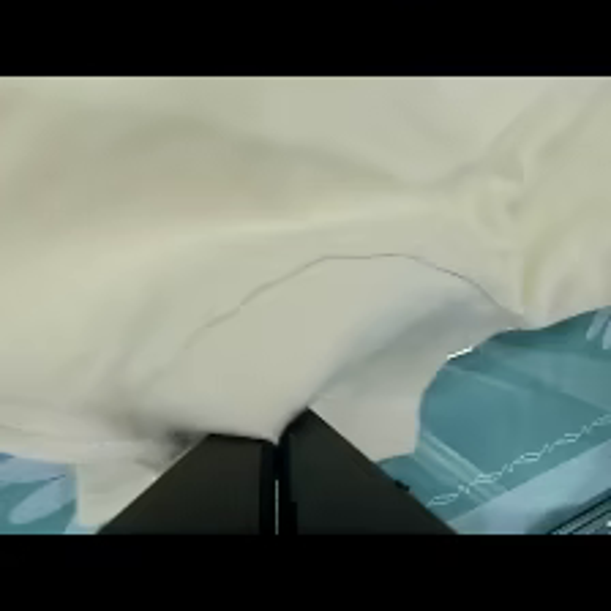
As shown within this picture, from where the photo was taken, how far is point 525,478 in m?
0.41

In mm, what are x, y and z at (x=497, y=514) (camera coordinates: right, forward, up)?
(133, 407, -123)

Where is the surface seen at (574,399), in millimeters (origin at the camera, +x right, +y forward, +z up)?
(179, 406, -52)

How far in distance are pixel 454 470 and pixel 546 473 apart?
0.280ft

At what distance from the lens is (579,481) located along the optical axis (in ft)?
1.45

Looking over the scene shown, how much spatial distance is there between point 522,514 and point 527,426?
2.63 inches

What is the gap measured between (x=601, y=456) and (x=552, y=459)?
51 mm

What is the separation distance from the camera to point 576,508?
45.0 centimetres

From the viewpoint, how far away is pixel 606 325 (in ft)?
1.29

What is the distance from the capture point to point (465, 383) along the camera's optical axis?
0.35 metres

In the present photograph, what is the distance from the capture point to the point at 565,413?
0.41 m

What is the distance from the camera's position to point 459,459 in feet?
1.22

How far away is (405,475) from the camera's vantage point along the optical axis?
0.35 meters

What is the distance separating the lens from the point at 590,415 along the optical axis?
420mm

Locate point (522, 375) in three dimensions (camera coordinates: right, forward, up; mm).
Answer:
(135, 373, -34)

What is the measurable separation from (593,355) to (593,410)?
4.4cm

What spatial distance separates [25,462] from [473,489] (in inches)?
10.10
